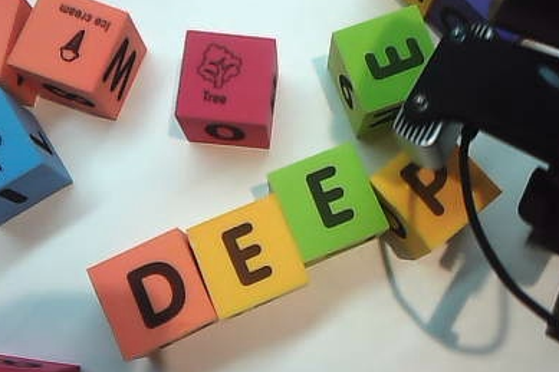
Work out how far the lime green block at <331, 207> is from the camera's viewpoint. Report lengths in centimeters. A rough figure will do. 34 cm.
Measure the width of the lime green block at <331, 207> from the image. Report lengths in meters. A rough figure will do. 0.05 m.
